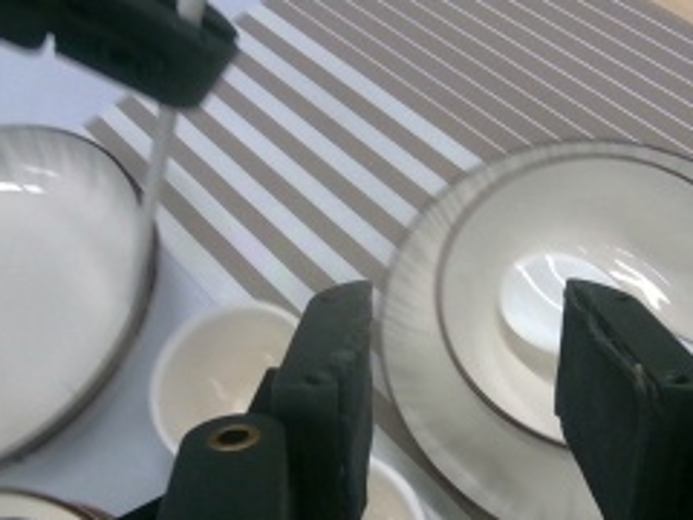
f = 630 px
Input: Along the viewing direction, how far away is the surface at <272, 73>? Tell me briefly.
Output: The camera is separated from the surface at <272, 73> by 15in.
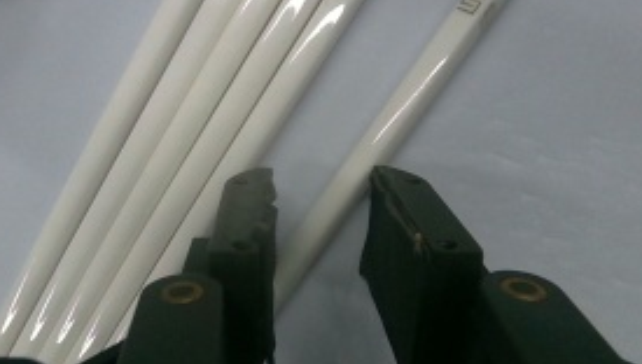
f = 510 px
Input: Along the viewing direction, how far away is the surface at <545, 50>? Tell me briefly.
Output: The camera is separated from the surface at <545, 50> by 4in.
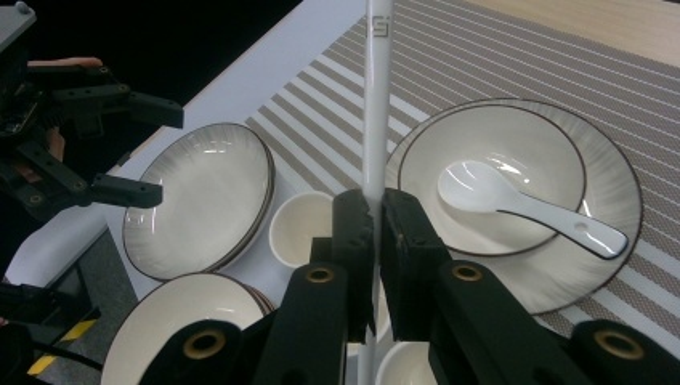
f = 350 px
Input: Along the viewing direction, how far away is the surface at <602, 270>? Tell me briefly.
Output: The camera is separated from the surface at <602, 270> by 9in.
